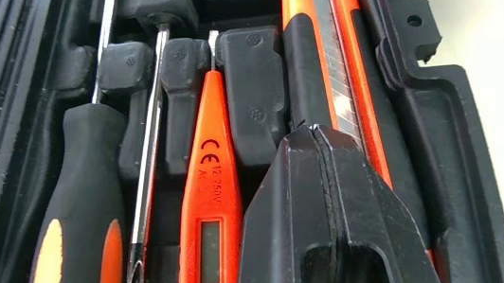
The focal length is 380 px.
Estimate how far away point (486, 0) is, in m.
0.16
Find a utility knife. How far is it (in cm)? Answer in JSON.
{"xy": [314, 44], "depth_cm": 12.4}
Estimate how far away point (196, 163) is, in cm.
11.4
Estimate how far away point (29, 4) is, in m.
0.14
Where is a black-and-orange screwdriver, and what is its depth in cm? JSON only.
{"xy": [76, 242], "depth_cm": 10.4}
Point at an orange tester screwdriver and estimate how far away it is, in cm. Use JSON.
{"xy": [208, 222], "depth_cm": 10.6}
